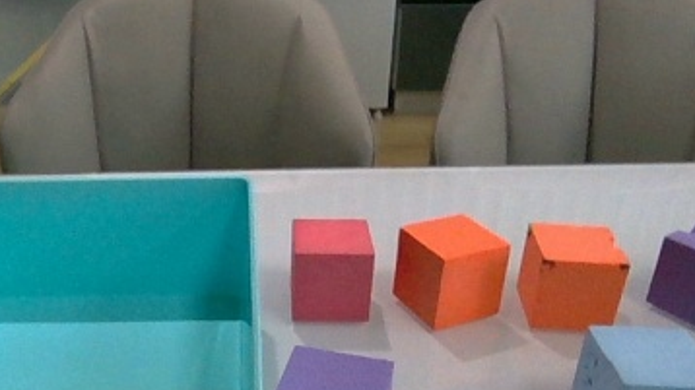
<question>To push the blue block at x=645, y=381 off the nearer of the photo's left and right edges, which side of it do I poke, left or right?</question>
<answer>Left.</answer>
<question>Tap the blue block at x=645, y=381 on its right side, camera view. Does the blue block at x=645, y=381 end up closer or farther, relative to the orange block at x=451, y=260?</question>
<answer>Closer.</answer>
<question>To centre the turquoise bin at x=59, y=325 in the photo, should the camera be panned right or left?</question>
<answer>Left.</answer>
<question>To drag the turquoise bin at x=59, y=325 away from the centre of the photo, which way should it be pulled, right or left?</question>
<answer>Left.</answer>
